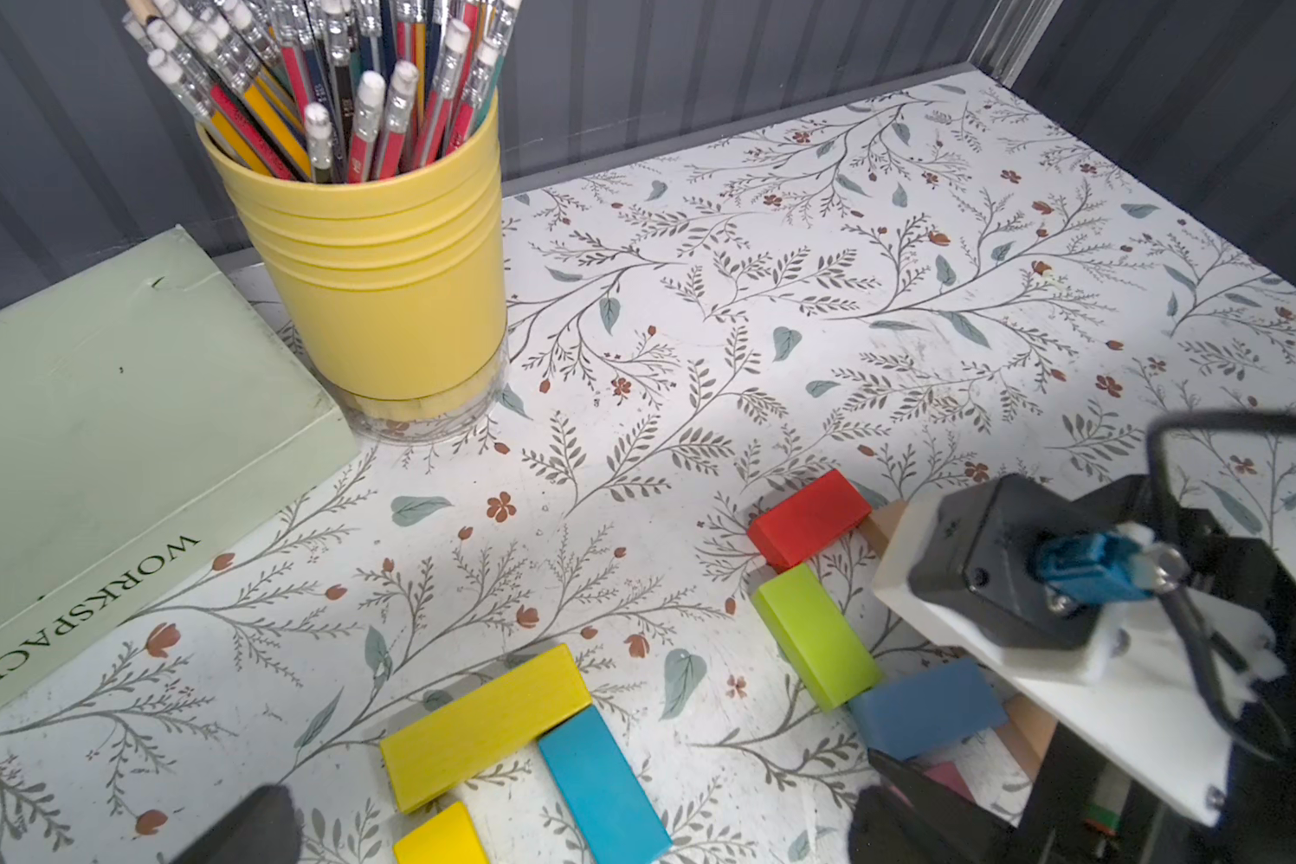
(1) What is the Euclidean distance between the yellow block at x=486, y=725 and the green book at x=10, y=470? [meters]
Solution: 0.251 m.
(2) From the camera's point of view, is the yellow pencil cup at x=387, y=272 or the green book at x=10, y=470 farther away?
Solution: The green book.
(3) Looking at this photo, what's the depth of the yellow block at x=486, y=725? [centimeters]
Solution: 25.2 cm.
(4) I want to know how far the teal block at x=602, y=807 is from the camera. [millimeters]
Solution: 238 mm.
